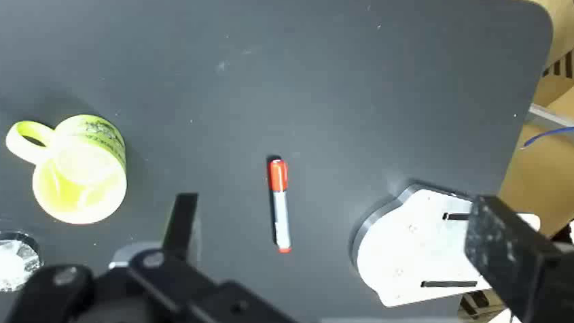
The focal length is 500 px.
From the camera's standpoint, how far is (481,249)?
0.158 metres

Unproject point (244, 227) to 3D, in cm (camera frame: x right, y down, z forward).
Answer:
(-5.7, 8.6, 65.0)

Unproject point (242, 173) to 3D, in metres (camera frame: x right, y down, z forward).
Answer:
(-0.057, 0.015, 0.620)

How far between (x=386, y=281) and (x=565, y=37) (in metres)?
1.419

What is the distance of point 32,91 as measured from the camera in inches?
20.00

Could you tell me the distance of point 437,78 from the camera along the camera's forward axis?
25.65 inches

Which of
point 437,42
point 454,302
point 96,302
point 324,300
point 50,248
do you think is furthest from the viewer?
point 454,302

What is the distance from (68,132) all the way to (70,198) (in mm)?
67

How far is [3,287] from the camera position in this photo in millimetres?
560

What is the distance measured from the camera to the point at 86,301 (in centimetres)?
9.9

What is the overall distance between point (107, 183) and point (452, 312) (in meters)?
0.601

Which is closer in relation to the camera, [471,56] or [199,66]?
[199,66]

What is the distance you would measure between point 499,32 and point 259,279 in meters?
0.448

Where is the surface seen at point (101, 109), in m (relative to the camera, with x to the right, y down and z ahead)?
(-0.206, -0.057, 0.538)

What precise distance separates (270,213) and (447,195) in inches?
9.70

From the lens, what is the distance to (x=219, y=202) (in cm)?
62.5

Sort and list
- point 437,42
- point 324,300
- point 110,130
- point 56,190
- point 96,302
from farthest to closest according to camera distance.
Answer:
point 324,300 → point 437,42 → point 110,130 → point 56,190 → point 96,302

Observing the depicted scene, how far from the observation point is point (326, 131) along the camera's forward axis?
633mm

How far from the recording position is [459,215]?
72.3cm

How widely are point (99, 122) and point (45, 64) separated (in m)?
0.081

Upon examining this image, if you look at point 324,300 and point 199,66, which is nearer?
point 199,66

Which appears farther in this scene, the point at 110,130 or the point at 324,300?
the point at 324,300

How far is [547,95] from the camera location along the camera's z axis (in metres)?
1.562
